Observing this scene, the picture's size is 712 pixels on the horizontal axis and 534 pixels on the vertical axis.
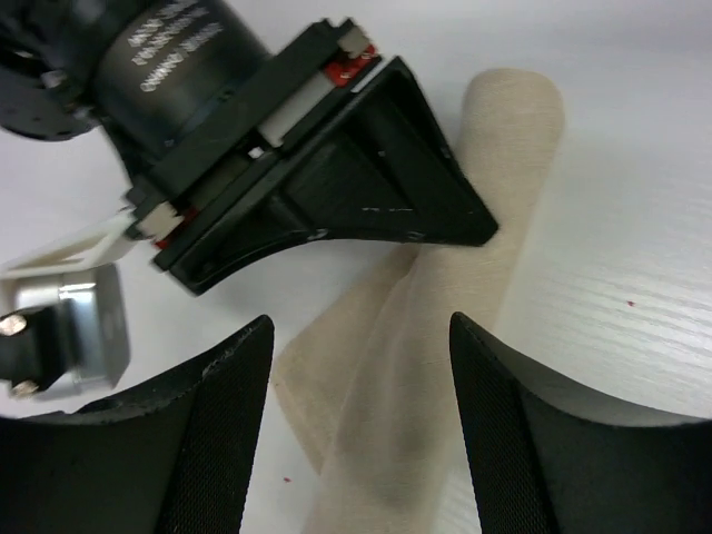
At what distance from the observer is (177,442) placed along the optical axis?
75 mm

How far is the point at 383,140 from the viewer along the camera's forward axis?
150 mm

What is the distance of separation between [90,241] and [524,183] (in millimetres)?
167

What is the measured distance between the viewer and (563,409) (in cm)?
7.2

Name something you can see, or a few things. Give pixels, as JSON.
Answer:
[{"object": "beige napkin", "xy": [445, 367]}]

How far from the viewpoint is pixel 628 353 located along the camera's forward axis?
174 millimetres

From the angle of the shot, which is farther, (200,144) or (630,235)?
(630,235)

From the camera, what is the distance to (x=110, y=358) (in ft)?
0.47

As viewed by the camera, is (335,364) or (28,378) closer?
(28,378)

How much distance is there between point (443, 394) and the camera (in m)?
0.18

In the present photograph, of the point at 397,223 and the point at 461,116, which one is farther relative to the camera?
the point at 461,116

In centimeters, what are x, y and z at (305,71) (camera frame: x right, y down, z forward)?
(-1.7, -5.8, 12.8)

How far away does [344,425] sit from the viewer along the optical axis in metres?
0.20

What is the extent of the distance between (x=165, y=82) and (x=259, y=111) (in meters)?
0.03

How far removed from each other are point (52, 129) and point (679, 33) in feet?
0.93

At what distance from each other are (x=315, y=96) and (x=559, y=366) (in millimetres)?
144

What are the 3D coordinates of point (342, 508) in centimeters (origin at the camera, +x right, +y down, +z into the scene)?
(-0.9, 10.5, 18.9)

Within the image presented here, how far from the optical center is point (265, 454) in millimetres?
227
